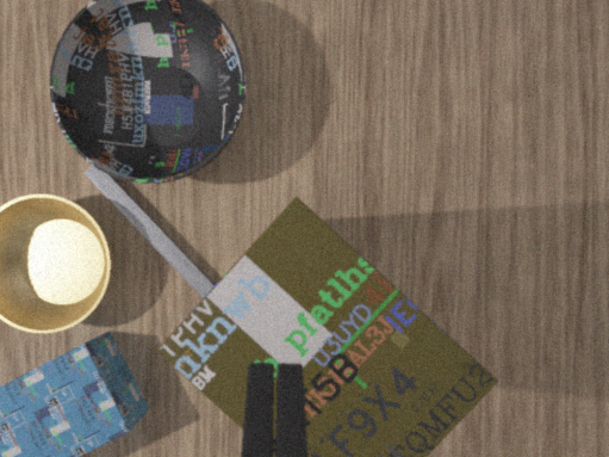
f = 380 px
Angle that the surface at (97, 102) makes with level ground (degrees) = 42°
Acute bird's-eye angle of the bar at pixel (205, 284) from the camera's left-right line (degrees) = 46°
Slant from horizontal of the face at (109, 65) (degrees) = 40°
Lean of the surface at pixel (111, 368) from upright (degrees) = 0°
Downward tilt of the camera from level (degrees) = 88°
